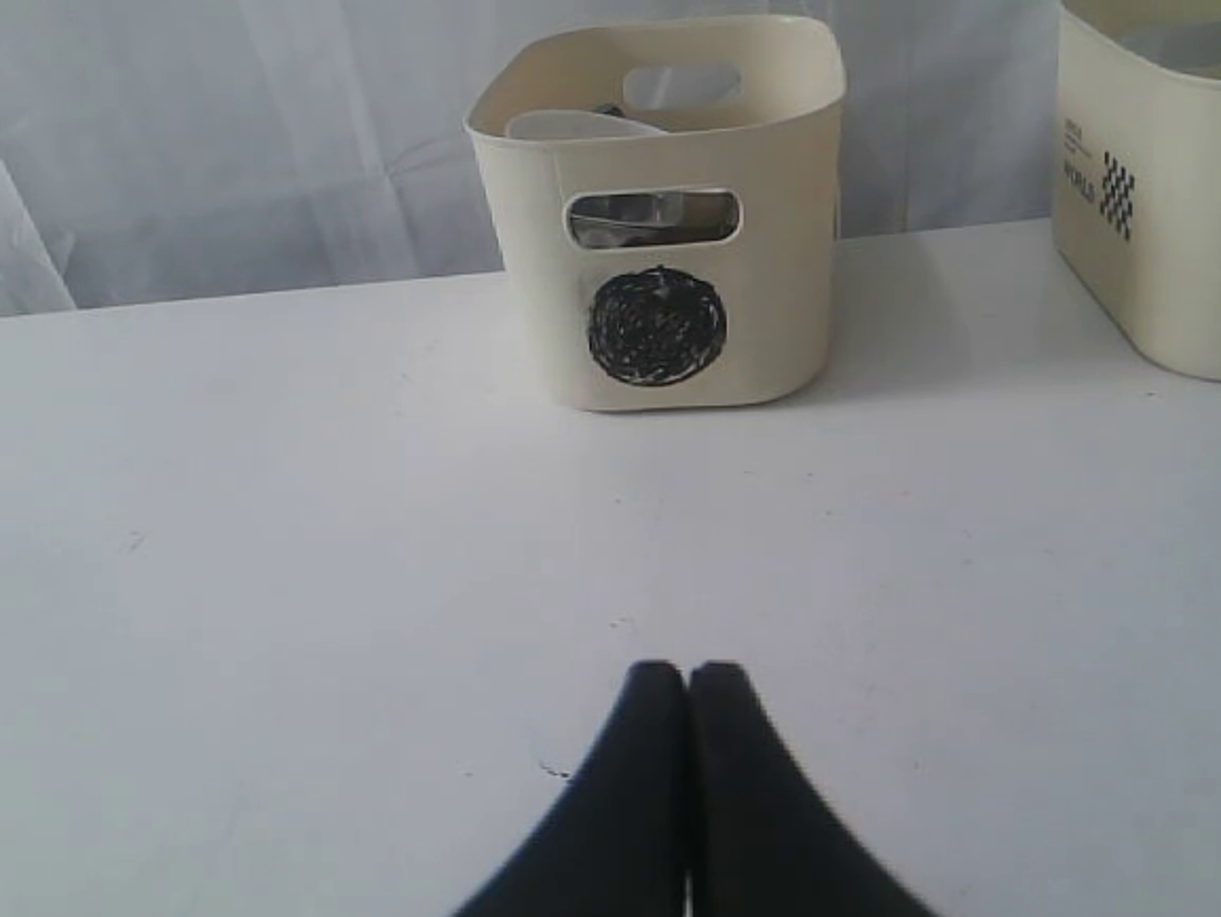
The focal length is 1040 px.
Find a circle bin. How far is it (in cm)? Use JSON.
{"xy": [666, 235], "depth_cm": 47.3}
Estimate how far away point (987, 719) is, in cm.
33.8
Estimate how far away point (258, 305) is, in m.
0.707
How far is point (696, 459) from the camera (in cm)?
49.1
